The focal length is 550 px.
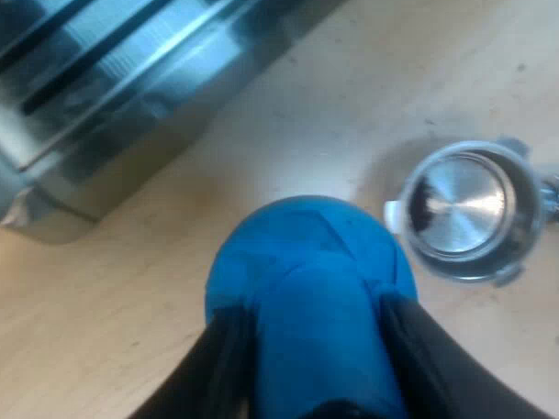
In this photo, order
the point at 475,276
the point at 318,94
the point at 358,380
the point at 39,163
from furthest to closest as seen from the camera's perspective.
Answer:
the point at 318,94, the point at 475,276, the point at 39,163, the point at 358,380

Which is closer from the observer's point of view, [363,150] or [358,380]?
[358,380]

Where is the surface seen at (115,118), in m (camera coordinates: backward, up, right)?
(-0.189, 0.030, -0.055)

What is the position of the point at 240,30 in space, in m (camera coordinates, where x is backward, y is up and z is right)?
(-0.196, 0.062, -0.013)

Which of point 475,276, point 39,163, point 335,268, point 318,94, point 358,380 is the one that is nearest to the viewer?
point 358,380

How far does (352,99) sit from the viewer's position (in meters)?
0.255

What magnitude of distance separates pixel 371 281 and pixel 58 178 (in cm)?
11.8

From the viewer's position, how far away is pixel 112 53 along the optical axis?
189mm

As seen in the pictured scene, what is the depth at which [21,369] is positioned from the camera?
0.788 feet

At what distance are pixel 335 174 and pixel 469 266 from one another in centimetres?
7.1

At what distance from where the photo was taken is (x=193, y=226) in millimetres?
248

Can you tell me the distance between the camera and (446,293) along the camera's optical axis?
0.262m

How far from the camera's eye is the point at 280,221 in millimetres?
128

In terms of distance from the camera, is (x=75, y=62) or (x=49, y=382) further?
(x=49, y=382)

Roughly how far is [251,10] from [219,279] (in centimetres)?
10.8

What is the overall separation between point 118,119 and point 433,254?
5.35 inches

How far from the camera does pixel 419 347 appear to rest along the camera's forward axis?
0.305 feet

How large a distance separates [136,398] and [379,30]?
19.8 cm

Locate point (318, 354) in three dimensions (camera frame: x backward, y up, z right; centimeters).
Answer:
(-8.8, -2.3, 0.6)

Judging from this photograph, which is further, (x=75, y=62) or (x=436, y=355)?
(x=75, y=62)

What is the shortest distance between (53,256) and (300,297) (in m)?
0.169

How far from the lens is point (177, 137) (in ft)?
0.701

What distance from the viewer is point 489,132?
26.3 cm
